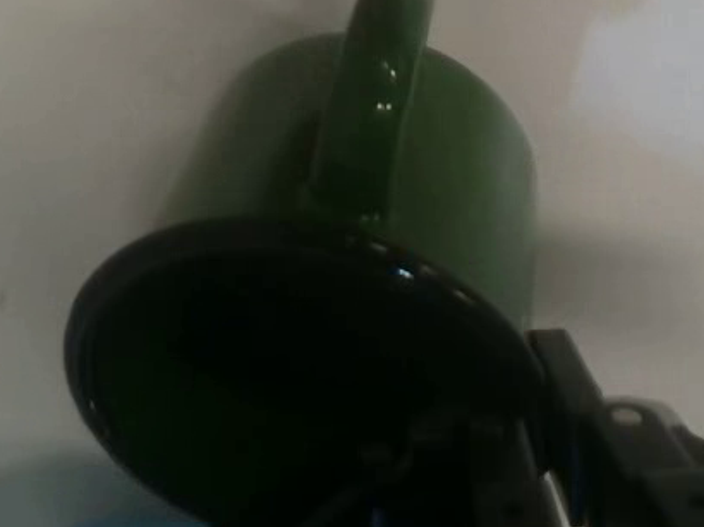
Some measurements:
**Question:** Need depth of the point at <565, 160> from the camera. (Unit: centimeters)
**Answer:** 23.6

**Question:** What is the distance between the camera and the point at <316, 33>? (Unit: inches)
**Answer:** 9.3

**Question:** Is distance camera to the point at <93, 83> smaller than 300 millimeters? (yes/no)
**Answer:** yes

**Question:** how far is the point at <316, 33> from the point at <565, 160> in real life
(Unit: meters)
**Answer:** 0.064

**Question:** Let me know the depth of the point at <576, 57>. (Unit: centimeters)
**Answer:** 22.7

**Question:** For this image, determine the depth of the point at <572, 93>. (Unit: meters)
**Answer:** 0.230

